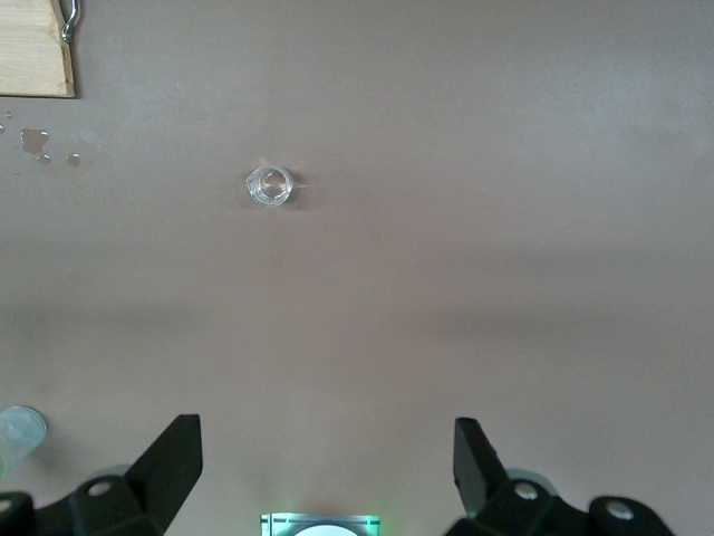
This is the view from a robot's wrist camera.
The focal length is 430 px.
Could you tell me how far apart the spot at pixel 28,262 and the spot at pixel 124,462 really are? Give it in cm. 33.8
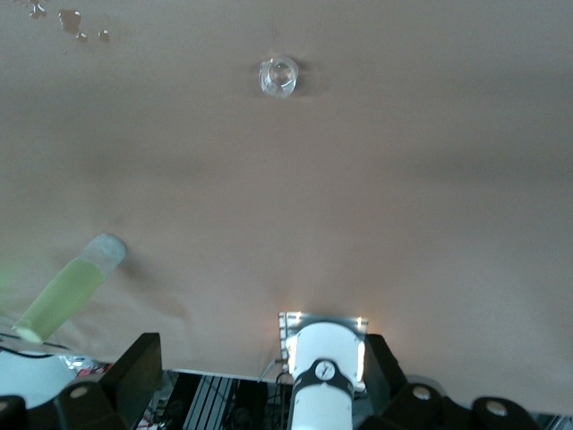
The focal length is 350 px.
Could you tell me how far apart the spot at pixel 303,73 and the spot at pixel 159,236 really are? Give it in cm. 43.2
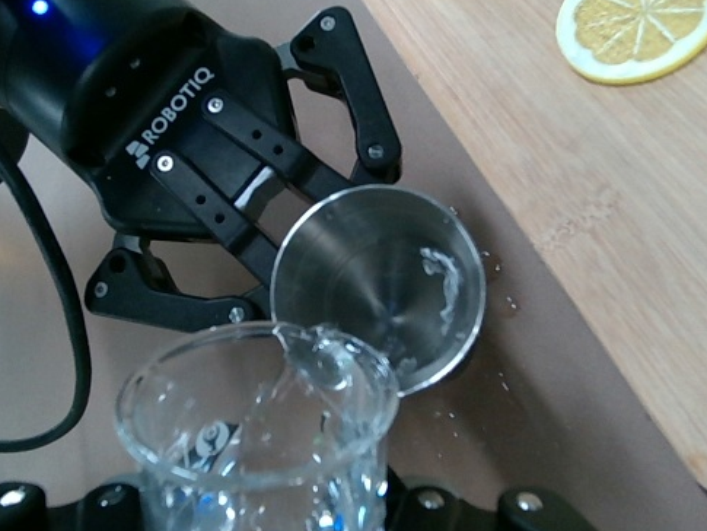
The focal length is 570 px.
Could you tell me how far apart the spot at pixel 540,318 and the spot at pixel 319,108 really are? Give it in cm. 18.7
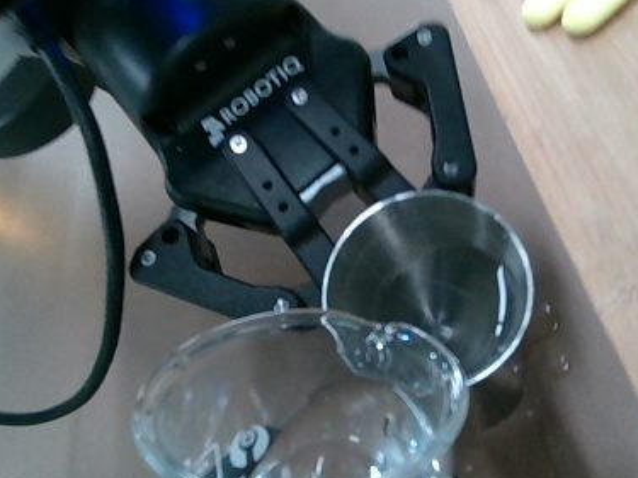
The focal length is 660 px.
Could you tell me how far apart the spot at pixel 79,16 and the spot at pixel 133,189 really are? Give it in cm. 37.8
